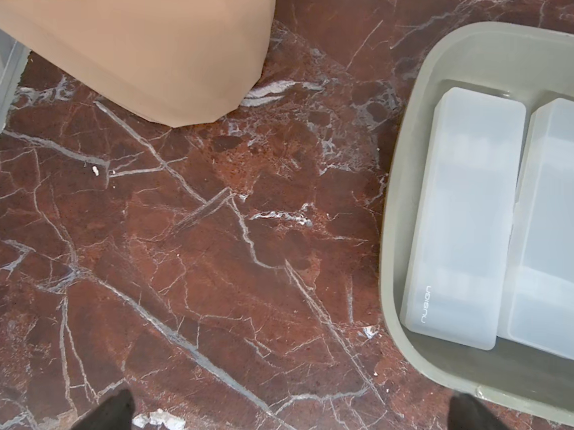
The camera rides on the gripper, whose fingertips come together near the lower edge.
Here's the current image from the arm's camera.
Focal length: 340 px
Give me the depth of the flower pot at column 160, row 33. About 6.5 in
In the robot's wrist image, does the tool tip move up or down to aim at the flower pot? Up
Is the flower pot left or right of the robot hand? Left
